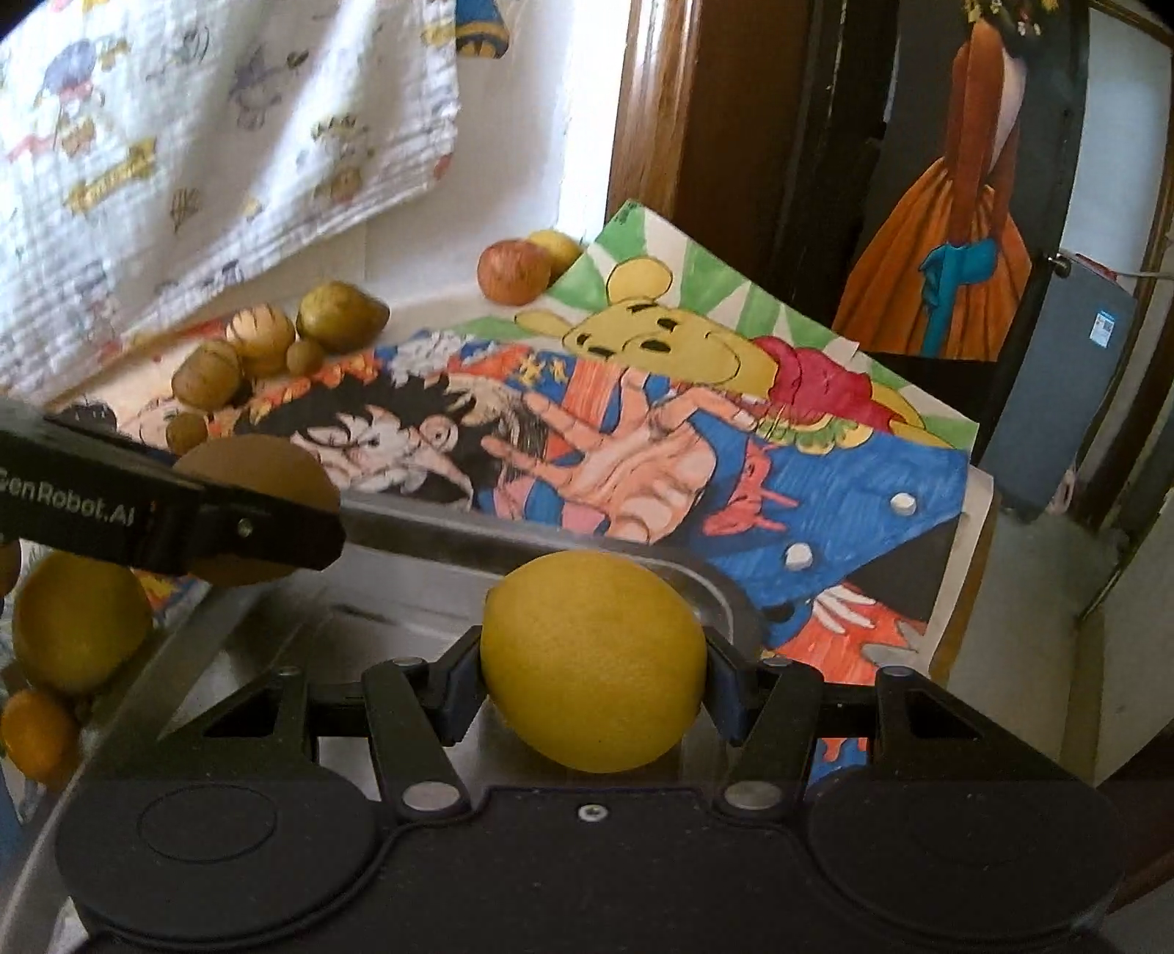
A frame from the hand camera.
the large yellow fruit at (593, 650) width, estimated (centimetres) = 4.9
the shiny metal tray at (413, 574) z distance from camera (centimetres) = 20.3
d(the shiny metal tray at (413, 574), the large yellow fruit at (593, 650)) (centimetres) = 11.8
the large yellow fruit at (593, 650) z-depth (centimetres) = 10.8
